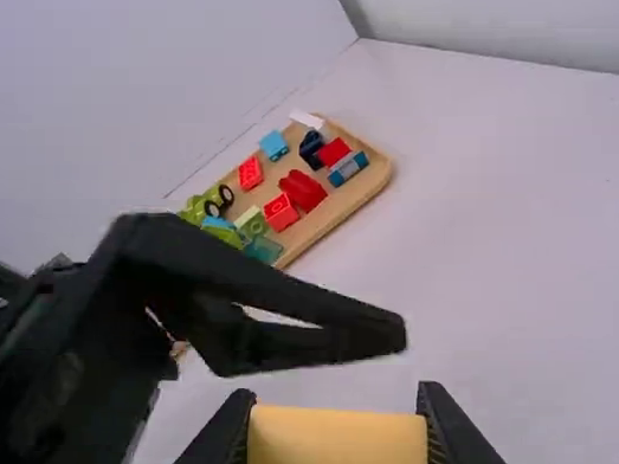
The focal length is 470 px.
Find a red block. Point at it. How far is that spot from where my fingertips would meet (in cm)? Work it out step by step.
Where the fingertips would meet: at (342, 412), depth ≈ 9.5 cm
Red block: at (281, 213), depth ≈ 50.1 cm
Forward = object depth - fingertip depth = 50.1 - 9.5 = 40.6 cm
Right of the fingertips ≈ -6.3 cm
Down from the fingertips ≈ -6.6 cm
Distance = sqrt(forward^2 + right^2 + down^2) = sqrt(40.6^2 + (-6.3)^2 + (-6.6)^2) = 41.6 cm
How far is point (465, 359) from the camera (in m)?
0.30
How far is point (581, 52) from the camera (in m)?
0.46
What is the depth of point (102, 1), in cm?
63.3
